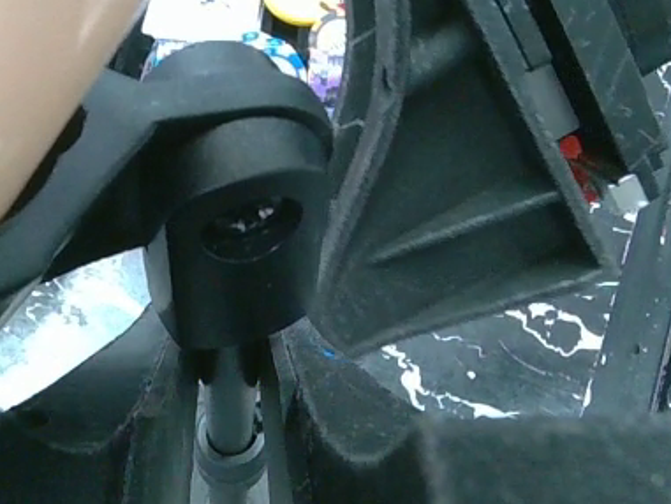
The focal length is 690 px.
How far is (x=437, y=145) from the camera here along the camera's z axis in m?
0.16

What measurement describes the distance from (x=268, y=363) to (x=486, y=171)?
0.09 m

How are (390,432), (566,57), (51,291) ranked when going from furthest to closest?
(51,291) → (566,57) → (390,432)

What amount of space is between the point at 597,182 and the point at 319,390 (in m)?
0.11

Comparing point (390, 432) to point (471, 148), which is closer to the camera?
point (390, 432)

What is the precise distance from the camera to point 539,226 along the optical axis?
17.2cm

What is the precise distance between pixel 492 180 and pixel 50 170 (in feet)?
0.41

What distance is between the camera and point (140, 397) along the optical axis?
8.1 cm

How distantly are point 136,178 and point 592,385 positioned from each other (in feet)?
1.11

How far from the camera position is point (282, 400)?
0.09m

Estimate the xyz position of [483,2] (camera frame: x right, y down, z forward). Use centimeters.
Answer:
(2.9, -4.9, 13.8)

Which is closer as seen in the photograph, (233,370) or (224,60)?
(224,60)

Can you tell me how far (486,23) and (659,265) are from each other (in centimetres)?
30.8

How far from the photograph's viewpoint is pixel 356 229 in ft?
0.56

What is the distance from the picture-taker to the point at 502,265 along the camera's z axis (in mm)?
177

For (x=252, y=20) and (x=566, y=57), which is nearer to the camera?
(x=566, y=57)

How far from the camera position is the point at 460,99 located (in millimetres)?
158

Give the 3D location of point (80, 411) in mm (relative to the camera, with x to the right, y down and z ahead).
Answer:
(-28, 18, 74)

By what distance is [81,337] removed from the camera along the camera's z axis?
34.5cm

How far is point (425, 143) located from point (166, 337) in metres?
0.09

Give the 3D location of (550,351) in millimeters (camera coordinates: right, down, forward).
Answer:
(107, 50, 370)

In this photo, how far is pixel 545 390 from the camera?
360mm

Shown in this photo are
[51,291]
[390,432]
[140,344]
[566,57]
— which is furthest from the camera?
[51,291]
